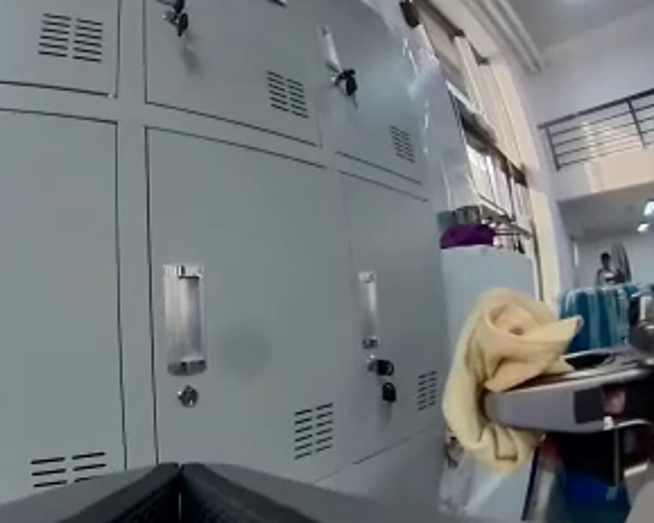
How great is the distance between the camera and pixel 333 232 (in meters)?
0.480

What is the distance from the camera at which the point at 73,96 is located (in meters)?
0.248

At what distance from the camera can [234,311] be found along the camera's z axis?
342 millimetres

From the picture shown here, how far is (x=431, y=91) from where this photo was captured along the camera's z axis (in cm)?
105.5

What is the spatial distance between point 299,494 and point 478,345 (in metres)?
0.173

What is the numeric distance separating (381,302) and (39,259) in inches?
17.88

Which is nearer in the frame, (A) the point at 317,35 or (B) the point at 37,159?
(B) the point at 37,159

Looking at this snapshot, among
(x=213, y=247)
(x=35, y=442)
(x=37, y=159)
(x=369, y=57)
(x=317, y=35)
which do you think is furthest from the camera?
(x=369, y=57)

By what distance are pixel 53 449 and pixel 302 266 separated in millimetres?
333

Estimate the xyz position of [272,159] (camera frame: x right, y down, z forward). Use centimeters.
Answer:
(-6.1, -12.6, 42.0)

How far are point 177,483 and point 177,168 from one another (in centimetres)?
30.7

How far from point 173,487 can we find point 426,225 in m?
0.666

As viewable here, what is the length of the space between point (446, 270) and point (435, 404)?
255 millimetres

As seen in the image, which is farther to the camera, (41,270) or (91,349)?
(91,349)

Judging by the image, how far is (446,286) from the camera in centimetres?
72.1

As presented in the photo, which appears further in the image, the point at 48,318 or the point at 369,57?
the point at 369,57

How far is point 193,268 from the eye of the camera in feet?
1.029

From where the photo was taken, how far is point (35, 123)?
21.7 centimetres

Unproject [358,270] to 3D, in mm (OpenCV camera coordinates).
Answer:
(44, 12, 507)

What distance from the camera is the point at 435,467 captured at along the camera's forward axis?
2.052ft

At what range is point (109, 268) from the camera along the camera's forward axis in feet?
0.822

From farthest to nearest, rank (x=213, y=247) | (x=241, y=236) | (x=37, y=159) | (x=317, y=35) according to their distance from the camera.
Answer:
1. (x=317, y=35)
2. (x=241, y=236)
3. (x=213, y=247)
4. (x=37, y=159)

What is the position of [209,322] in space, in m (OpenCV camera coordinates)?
(-0.111, 0.060, 0.317)
